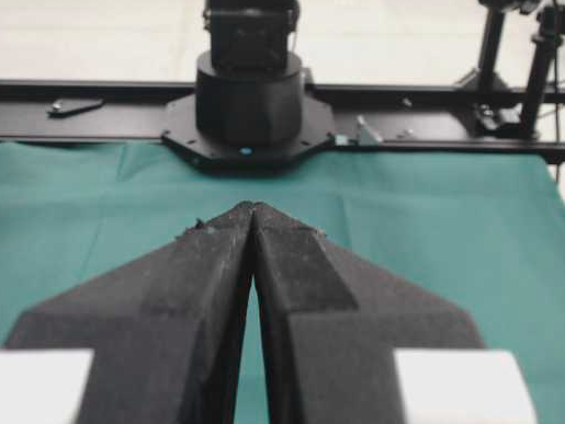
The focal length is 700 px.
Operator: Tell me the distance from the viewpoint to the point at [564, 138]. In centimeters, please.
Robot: about 78.3 cm
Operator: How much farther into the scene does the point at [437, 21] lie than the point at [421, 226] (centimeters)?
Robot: about 250.6 cm
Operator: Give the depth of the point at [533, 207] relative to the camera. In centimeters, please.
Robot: about 65.5 cm
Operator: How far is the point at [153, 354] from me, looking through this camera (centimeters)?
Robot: about 5.8 cm
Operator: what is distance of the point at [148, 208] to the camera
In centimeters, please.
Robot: about 60.0 cm
